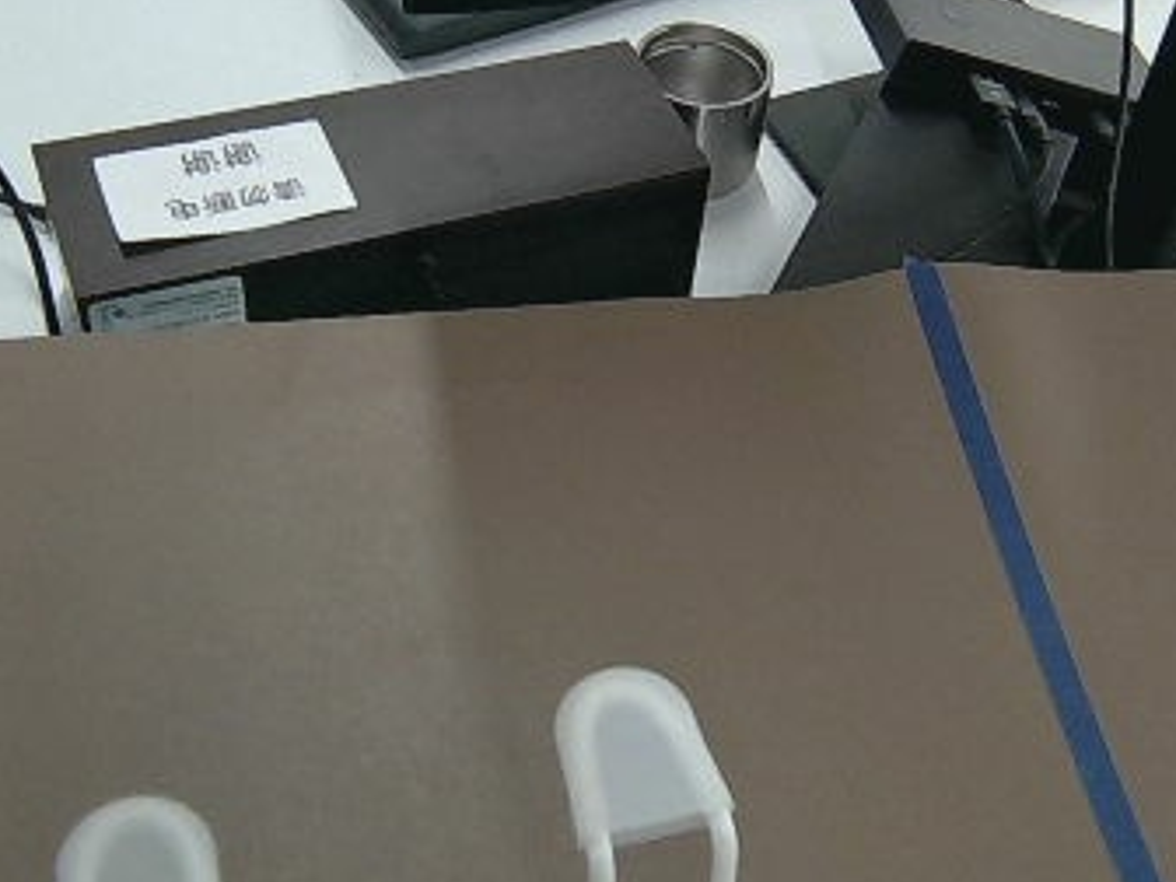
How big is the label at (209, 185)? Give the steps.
True size ≈ 7.9 cm
Endpoints: (108, 203), (339, 164)
Size in the image = sqrt((339 - 108)^2 + (203 - 164)^2) = 234 px
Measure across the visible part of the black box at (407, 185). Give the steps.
True size ≈ 22.8 cm
Endpoints: (49, 207), (706, 167)
Size in the image = sqrt((706 - 49)^2 + (207 - 167)^2) = 658 px
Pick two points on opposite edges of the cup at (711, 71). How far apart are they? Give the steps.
True size ≈ 6.3 cm
Endpoints: (687, 22), (754, 156)
Size in the image = sqrt((754 - 687)^2 + (156 - 22)^2) = 150 px
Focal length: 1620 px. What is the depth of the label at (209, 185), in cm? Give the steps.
Depth = focal length * true size / size in the image = 1620 * 7.9 / 234 = 54.7 cm
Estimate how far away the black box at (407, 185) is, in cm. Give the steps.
Depth = focal length * true size / size in the image = 1620 * 22.8 / 658 = 56.1 cm
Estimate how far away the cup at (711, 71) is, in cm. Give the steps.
Depth = focal length * true size / size in the image = 1620 * 6.3 / 150 = 68.0 cm
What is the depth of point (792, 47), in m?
0.751
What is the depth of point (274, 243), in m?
0.545
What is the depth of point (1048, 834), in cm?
39.0
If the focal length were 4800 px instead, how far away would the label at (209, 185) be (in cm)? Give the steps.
Depth = focal length * true size / size in the image = 4800 * 7.9 / 234 = 162.1 cm
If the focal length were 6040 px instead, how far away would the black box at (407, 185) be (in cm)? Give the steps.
Depth = focal length * true size / size in the image = 6040 * 22.8 / 658 = 209.3 cm
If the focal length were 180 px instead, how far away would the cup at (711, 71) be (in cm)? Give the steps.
Depth = focal length * true size / size in the image = 180 * 6.3 / 150 = 7.6 cm
